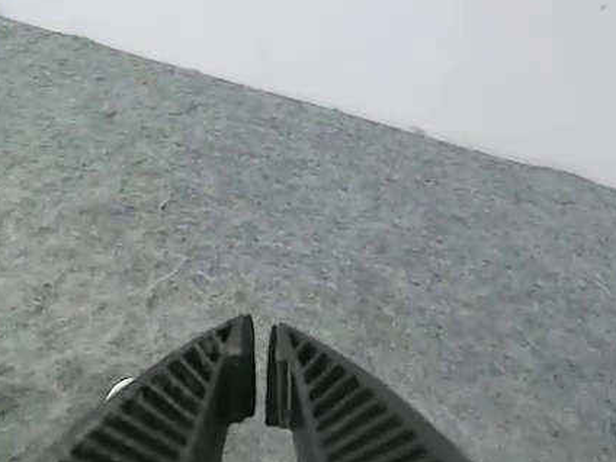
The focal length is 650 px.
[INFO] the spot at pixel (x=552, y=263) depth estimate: 19 in
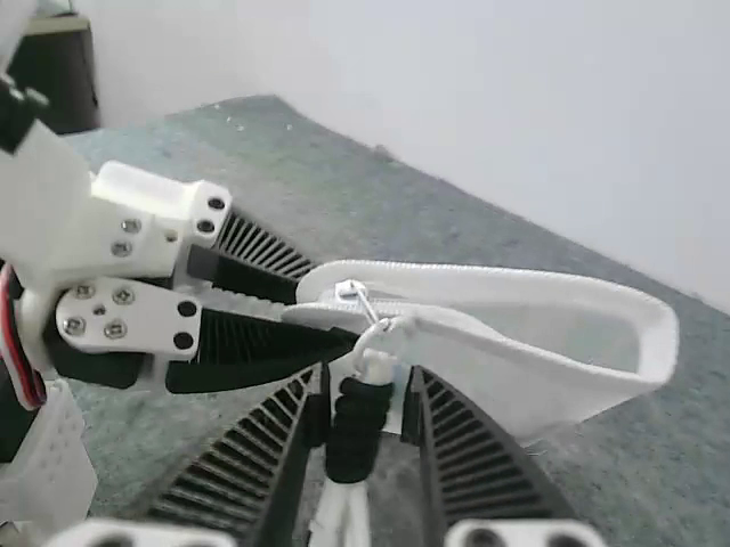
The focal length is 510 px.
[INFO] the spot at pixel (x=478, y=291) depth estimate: 7 in
